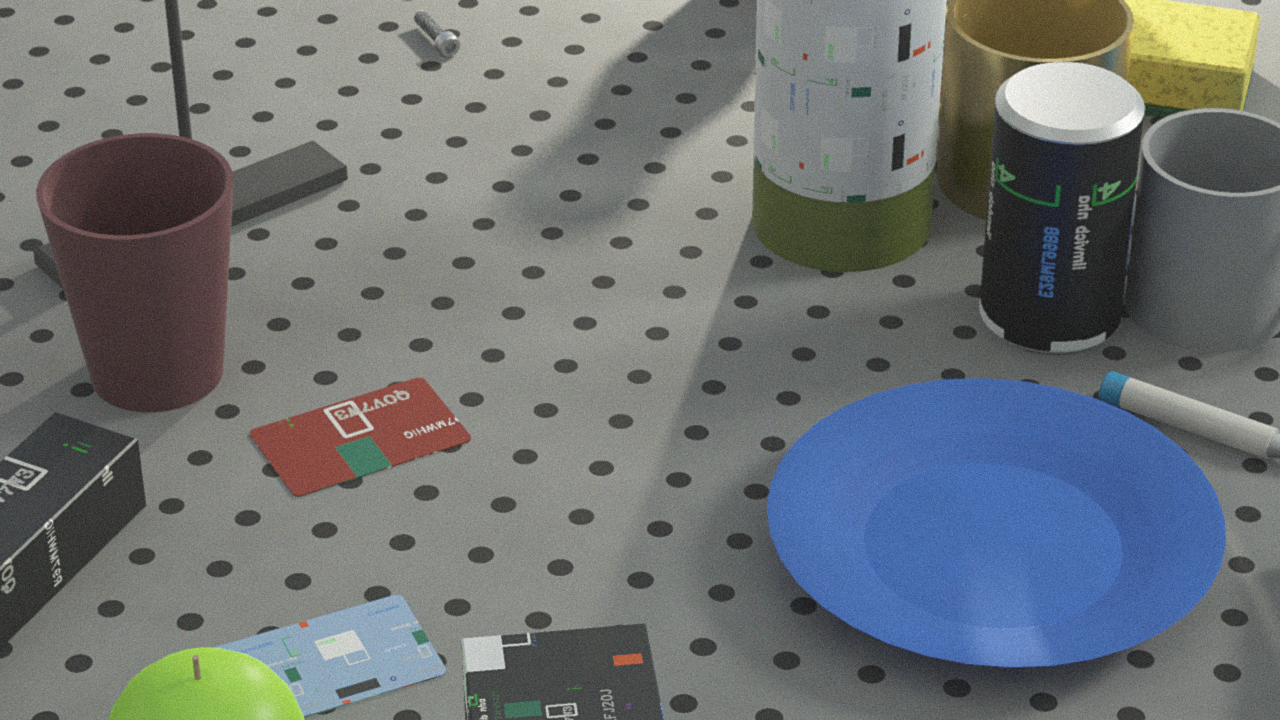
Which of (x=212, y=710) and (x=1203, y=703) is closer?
(x=212, y=710)

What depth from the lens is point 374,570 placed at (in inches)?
50.03

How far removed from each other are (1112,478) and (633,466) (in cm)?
20.8

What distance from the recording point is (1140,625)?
1.22 metres

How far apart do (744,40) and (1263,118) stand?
1.088 feet

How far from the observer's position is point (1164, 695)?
3.961 feet

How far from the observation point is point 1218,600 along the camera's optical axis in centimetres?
125.4

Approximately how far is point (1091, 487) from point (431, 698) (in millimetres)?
306

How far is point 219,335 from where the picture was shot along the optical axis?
4.459 feet

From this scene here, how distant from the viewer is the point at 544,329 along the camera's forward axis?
1.41 metres

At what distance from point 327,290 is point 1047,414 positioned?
1.146 feet

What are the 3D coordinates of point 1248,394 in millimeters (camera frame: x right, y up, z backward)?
(276, -16, -1369)

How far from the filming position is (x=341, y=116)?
1565 millimetres

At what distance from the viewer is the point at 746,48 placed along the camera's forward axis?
162.0 centimetres

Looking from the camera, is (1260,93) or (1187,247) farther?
(1260,93)

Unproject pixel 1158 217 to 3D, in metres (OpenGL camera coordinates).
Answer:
(0.235, 0.065, -1.371)

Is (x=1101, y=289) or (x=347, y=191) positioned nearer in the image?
(x=1101, y=289)
